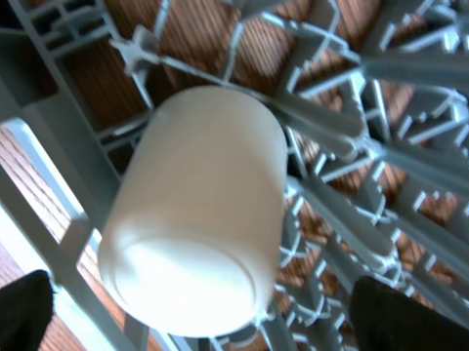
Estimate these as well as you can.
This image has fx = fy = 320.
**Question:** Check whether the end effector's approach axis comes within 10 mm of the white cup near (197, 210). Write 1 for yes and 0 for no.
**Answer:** 0

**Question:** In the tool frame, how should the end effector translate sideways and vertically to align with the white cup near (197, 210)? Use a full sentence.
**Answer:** To line the gripper up with the white cup near (197, 210) in its own frame, it should move 0.1 cm left and 2.4 cm up.

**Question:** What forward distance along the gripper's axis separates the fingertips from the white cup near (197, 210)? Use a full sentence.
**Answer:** The fingertips would come level with the white cup near (197, 210) after a forward move of 0.6 cm.

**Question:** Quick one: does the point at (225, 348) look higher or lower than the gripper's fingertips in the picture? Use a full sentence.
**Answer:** The point at (225, 348) is lower in the picture.

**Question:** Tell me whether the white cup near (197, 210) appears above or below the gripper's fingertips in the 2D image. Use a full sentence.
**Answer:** In the 2D image, the white cup near (197, 210) is above the gripper's fingertips.

